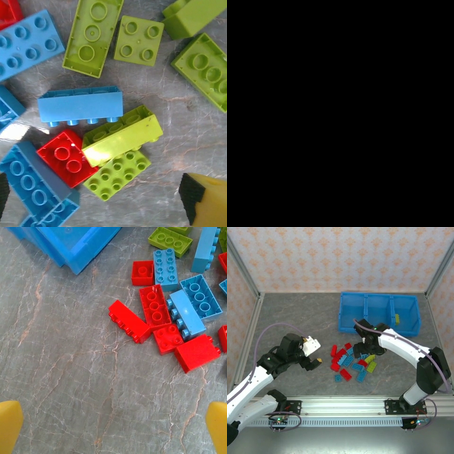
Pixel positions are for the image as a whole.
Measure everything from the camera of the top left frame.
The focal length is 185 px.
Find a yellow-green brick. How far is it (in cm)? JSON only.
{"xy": [122, 135], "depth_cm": 14.5}
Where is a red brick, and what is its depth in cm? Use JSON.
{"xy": [65, 158], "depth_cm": 16.2}
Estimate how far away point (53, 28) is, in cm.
13.4
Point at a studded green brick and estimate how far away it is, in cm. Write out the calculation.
Location: (117, 175)
Opposite edges: (93, 193), (141, 153)
Apparent size = √((141 − 93)² + (193 − 153)²) = 62 px
Actual size ≈ 6.2 cm
Distance from the camera = focal length × actual size / apparent size = 185 × 6.2 / 62 = 18.5 cm
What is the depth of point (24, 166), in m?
0.159
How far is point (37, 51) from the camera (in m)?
0.138
